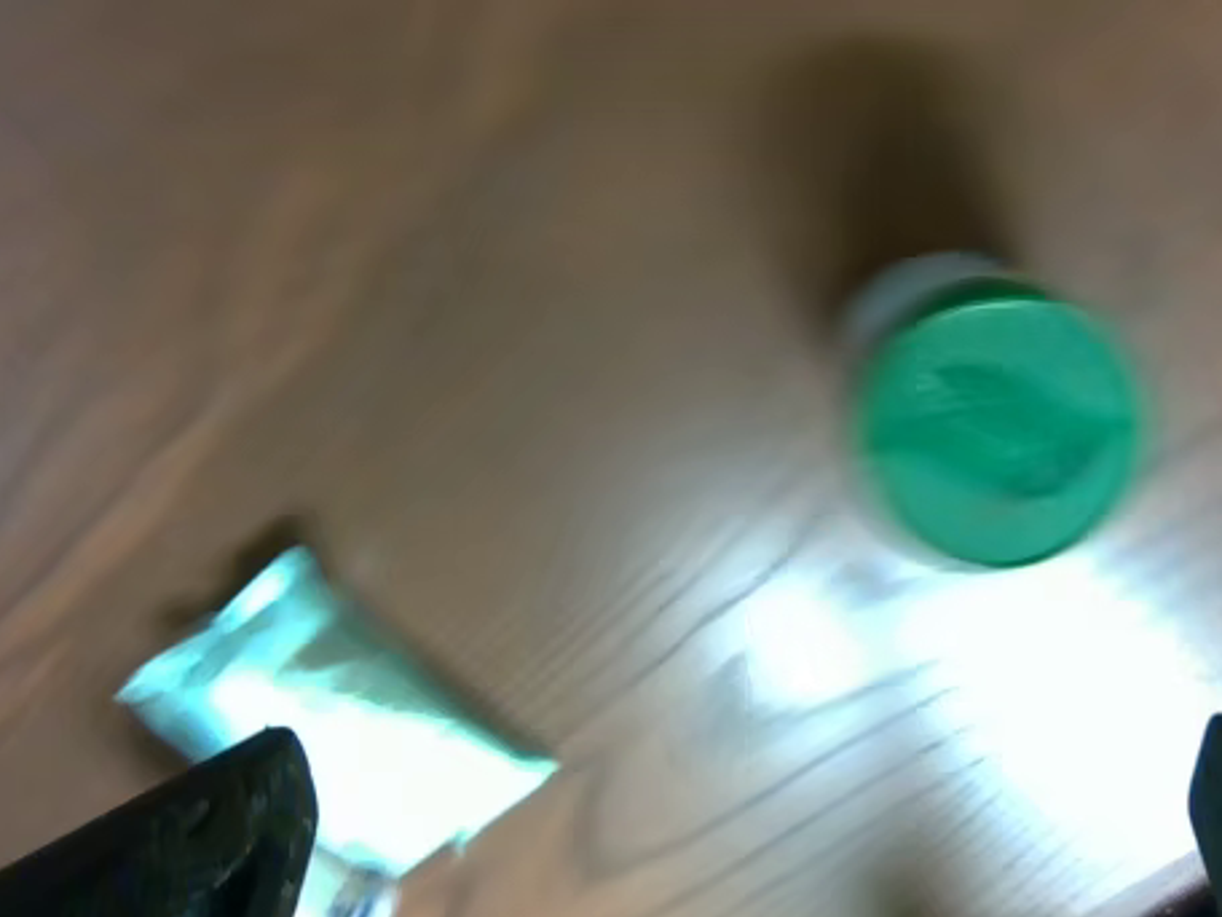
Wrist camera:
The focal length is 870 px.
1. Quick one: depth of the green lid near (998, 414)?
190 millimetres
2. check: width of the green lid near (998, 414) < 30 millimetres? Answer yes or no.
no
